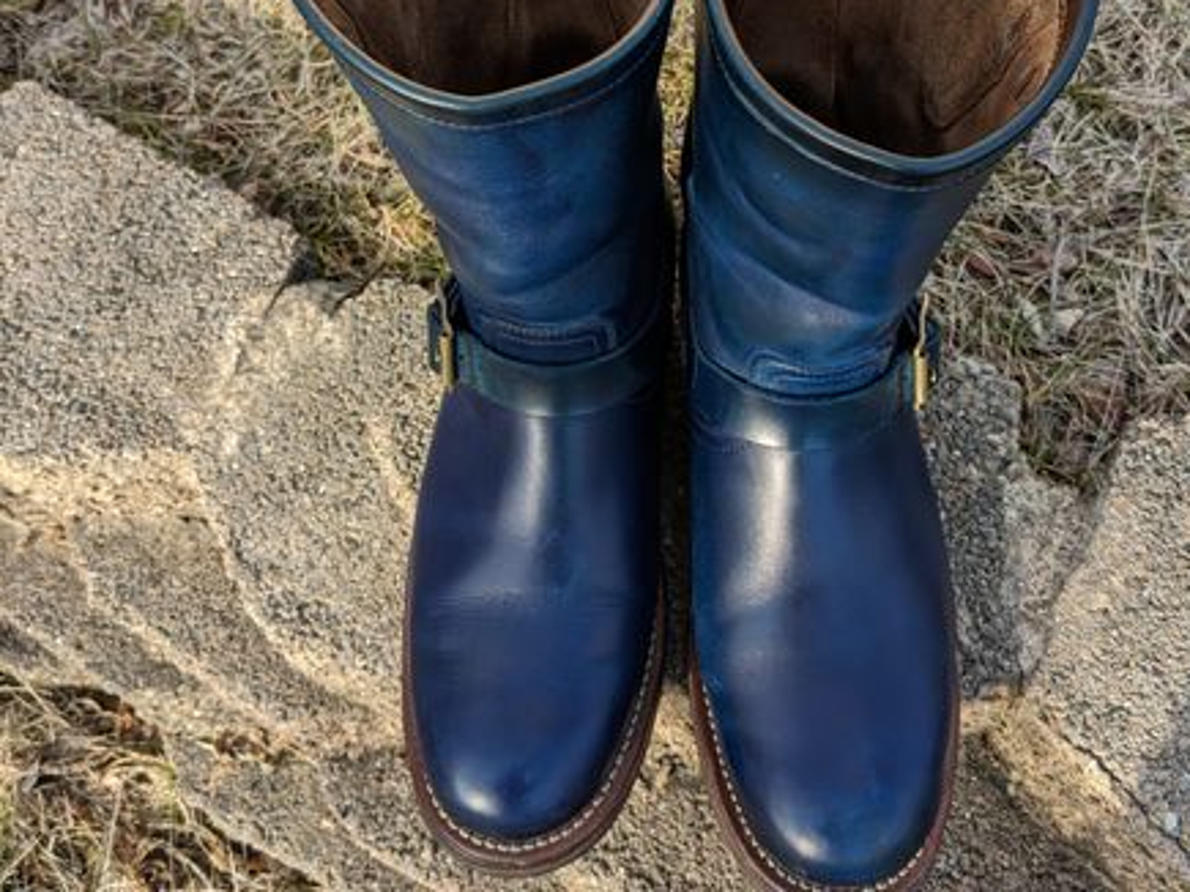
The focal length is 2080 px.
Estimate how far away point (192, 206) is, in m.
0.906
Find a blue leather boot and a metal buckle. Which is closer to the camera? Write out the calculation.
Blue leather boot: pixel (537, 236), depth ≈ 68.8 cm
Metal buckle: pixel (923, 359), depth ≈ 76.8 cm
Depths: 68.8 < 76.8
Answer: blue leather boot
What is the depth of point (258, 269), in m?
0.892
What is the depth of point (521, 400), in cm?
76.4
